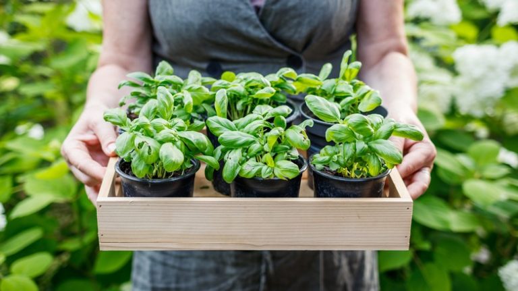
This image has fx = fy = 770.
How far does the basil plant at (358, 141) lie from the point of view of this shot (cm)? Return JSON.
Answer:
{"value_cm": 94.7}
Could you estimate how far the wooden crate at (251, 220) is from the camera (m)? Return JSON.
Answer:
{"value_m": 0.959}
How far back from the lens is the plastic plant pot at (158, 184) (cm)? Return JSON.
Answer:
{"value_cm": 95.6}
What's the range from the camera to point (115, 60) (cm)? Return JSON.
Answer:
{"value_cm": 126.4}
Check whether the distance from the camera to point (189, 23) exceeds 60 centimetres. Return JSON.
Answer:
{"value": true}
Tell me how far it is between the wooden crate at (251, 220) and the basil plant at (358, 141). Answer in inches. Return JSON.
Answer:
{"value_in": 6.5}
